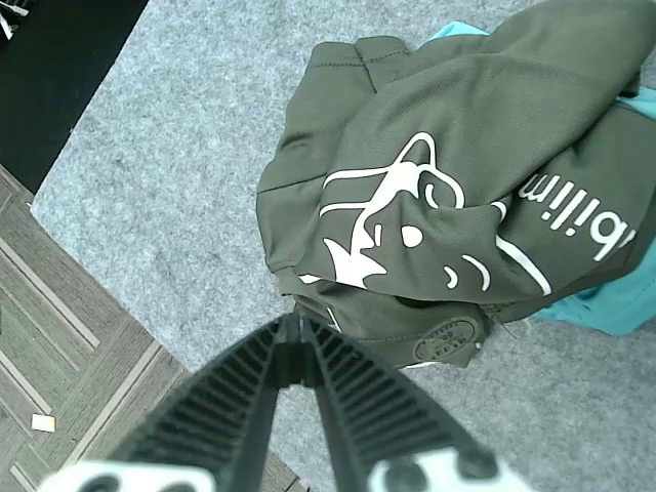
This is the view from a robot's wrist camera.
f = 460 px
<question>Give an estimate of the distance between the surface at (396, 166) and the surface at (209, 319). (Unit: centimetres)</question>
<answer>18.3</answer>
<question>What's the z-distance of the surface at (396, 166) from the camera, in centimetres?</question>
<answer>20.9</answer>
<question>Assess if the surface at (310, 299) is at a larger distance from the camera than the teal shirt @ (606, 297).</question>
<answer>yes</answer>
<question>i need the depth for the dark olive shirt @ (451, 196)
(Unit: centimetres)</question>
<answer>20.0</answer>
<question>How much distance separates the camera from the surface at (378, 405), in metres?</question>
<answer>0.093</answer>
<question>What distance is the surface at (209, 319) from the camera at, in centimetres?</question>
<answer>32.3</answer>
